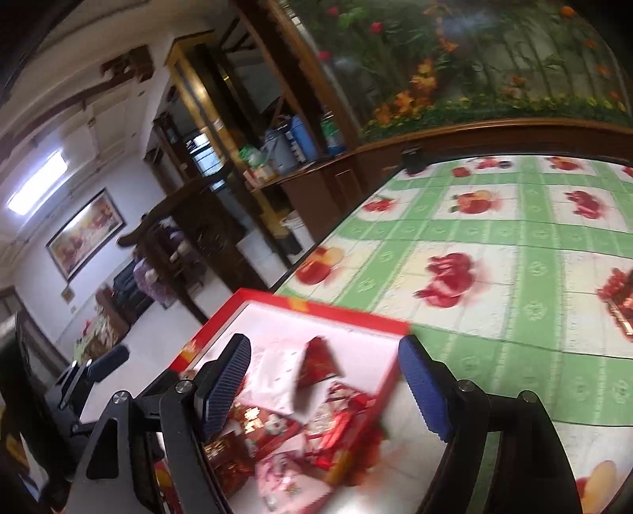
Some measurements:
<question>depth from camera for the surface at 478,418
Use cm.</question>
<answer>around 5.3 centimeters</answer>
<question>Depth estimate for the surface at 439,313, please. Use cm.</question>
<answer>around 21.5 centimeters</answer>
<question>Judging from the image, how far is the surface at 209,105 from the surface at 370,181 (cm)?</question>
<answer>around 158.3 centimeters</answer>
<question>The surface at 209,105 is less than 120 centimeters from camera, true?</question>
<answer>no</answer>
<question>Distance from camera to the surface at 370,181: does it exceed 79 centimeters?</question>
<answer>yes</answer>
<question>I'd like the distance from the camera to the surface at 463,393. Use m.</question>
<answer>around 0.065 meters</answer>
